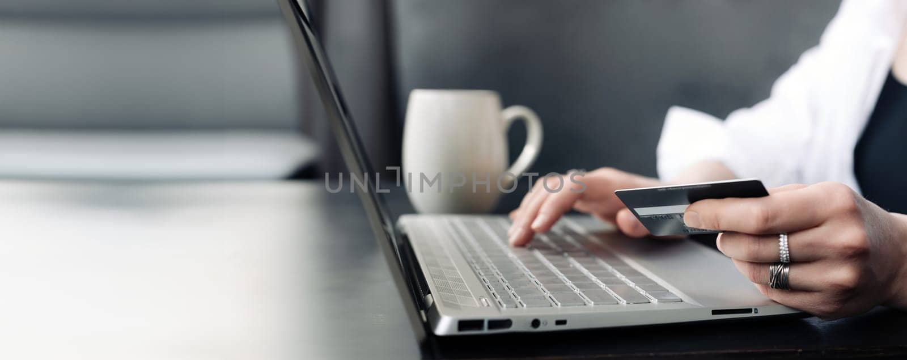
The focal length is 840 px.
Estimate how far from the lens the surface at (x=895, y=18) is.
38.3 inches.
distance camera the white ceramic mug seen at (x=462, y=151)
32.4 inches.
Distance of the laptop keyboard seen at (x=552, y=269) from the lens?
21.4 inches.
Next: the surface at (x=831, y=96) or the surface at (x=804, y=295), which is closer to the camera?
The surface at (x=804, y=295).
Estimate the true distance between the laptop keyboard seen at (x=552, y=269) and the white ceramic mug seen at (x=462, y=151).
11.7 inches.
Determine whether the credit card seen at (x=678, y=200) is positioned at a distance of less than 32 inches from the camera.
Yes.
